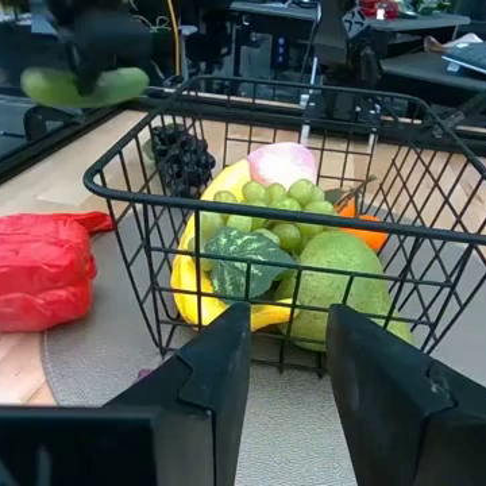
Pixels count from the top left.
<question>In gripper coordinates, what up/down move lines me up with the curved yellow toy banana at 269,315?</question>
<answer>71 millimetres down.</answer>
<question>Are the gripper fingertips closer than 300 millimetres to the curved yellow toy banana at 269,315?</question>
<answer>Yep.</answer>
